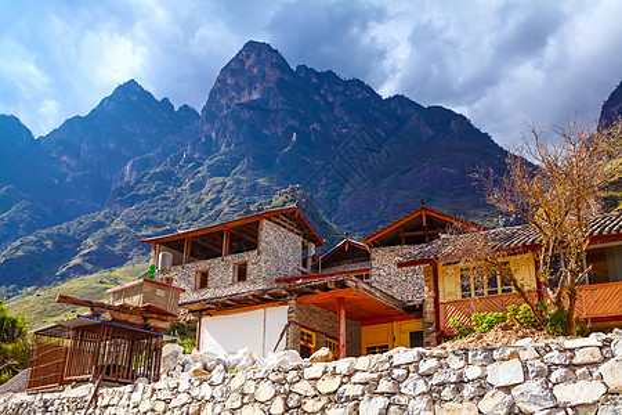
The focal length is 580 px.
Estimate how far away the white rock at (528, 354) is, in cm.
709.0
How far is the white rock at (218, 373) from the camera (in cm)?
1018.8
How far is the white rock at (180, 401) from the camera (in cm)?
1052.3
